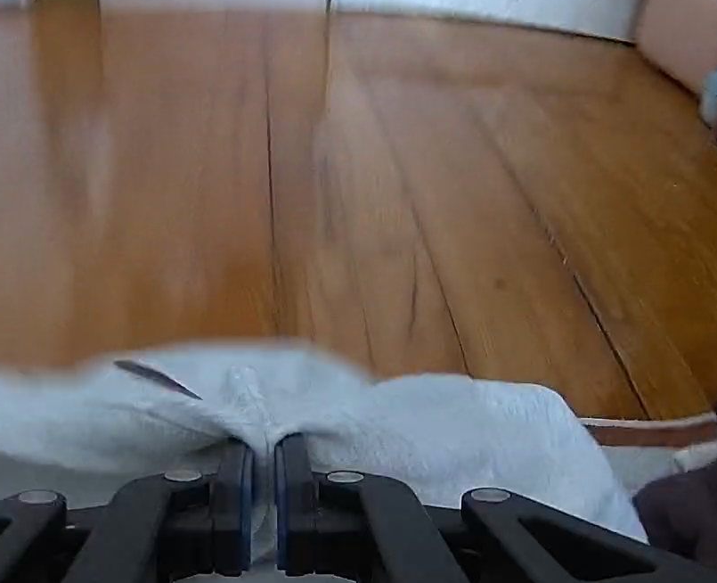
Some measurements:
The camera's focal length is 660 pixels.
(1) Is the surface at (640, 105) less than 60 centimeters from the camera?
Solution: no
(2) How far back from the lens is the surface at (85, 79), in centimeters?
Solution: 94.8 centimeters
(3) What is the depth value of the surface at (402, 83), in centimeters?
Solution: 104.2 centimeters
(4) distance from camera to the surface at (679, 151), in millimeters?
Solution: 995 millimeters
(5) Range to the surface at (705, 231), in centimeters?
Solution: 80.7 centimeters
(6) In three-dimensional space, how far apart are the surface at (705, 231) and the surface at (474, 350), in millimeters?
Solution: 448 millimeters
